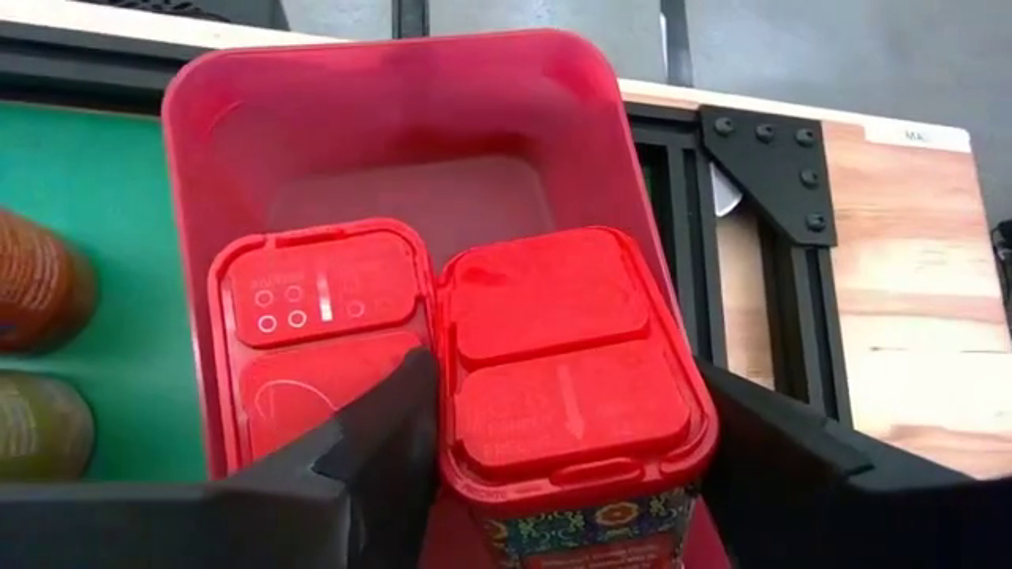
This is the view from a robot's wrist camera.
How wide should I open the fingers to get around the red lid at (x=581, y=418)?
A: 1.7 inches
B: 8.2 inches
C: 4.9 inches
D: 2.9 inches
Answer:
A: 1.7 inches
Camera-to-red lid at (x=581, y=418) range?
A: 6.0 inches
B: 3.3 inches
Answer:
B: 3.3 inches
